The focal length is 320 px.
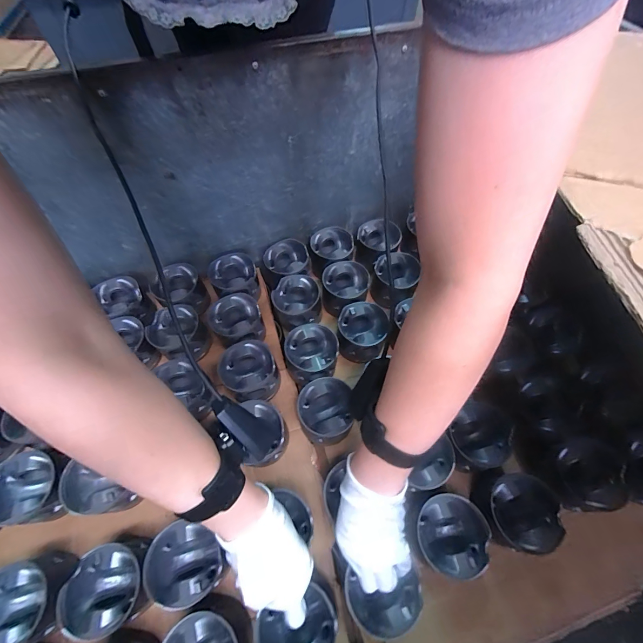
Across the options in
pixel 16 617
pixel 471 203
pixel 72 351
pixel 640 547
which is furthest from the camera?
pixel 640 547

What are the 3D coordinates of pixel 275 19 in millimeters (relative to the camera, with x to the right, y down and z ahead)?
(-37, -244, 256)

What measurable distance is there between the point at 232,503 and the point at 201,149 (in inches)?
18.46

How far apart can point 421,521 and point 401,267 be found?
432 millimetres

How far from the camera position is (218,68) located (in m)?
0.40

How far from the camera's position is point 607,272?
0.20 metres

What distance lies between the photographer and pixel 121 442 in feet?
0.67

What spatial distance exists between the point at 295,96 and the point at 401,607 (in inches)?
25.87

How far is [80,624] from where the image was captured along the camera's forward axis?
0.36m

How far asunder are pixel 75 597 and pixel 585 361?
0.77m

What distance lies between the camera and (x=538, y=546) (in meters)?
0.39

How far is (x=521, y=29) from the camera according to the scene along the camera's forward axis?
0.387 ft

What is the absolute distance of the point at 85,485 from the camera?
440 mm

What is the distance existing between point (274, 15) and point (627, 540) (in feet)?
2.35

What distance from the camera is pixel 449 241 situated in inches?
7.12

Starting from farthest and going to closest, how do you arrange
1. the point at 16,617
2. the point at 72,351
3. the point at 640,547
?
1. the point at 640,547
2. the point at 16,617
3. the point at 72,351

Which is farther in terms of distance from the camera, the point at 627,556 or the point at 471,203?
the point at 627,556

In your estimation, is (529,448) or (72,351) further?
(529,448)

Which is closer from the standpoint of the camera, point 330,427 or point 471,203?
point 471,203

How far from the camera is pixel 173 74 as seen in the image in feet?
1.28

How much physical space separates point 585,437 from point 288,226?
0.59 m

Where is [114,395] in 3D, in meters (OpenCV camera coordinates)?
(-0.133, 0.048, 0.203)

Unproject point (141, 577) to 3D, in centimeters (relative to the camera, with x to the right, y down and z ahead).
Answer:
(-21.0, 29.8, 36.8)
